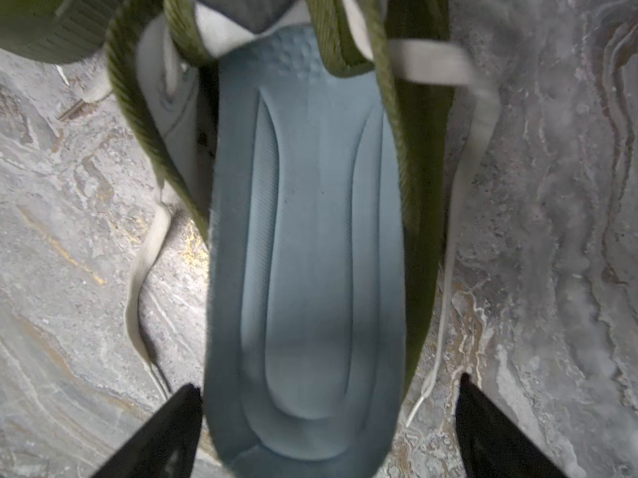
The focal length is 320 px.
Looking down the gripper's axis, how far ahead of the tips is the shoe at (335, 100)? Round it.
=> 5 centimetres
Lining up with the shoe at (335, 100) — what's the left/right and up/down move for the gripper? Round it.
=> 0 centimetres right, then 7 centimetres up
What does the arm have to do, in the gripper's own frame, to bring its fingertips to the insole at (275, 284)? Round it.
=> 2 centimetres left, then 2 centimetres up, then 3 centimetres forward
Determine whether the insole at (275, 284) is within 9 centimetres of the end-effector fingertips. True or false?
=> True
